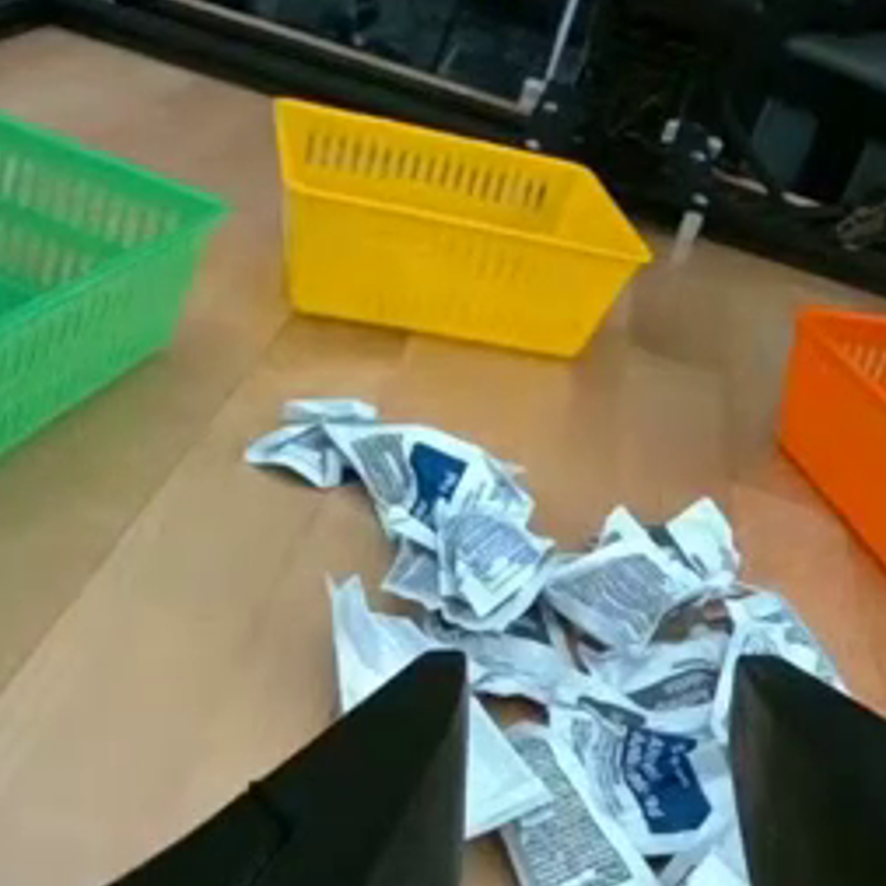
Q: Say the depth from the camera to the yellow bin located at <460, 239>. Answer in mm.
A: It's 417 mm away.
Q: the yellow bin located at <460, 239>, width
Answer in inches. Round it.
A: roughly 5 in
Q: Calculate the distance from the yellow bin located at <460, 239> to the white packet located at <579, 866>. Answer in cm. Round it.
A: Just about 25 cm.
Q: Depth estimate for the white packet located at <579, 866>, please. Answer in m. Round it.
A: Around 0.25 m.
